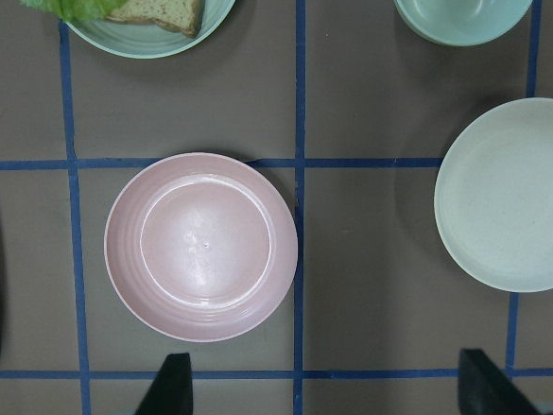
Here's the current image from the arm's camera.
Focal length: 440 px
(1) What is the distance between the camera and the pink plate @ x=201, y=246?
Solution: roughly 48.6 centimeters
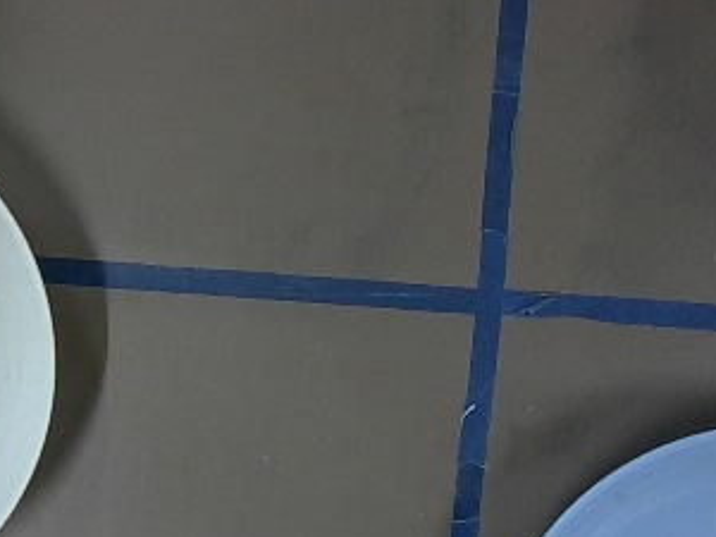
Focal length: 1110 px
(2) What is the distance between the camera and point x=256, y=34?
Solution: roughly 40.6 centimeters
